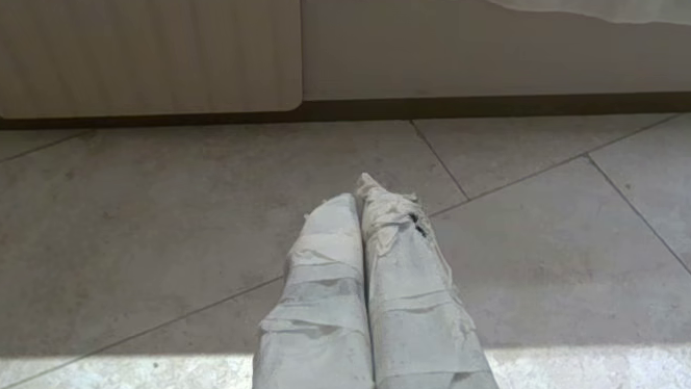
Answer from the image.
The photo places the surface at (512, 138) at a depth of 97 cm.
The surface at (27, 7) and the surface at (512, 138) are 64 cm apart.
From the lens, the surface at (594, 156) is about 96 cm away.
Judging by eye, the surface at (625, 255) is 87 cm from the camera.
